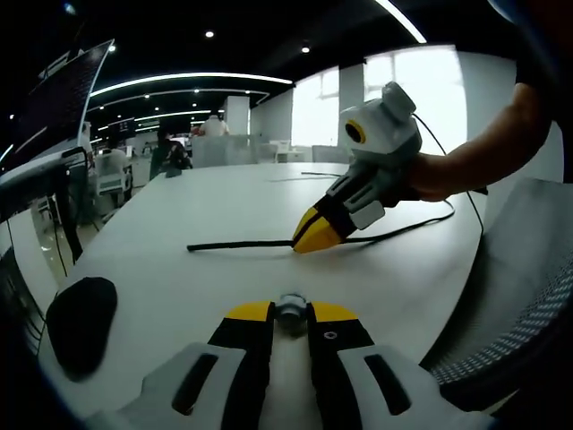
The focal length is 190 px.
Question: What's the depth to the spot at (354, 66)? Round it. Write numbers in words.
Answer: Two hundred fifty centimetres.

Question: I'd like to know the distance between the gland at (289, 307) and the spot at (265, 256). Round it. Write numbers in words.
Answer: Ten centimetres.

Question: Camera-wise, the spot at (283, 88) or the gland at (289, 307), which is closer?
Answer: The gland at (289, 307).

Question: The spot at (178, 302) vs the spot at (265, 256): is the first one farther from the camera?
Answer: No.

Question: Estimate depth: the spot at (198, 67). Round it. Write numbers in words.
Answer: Three hundred twelve centimetres.

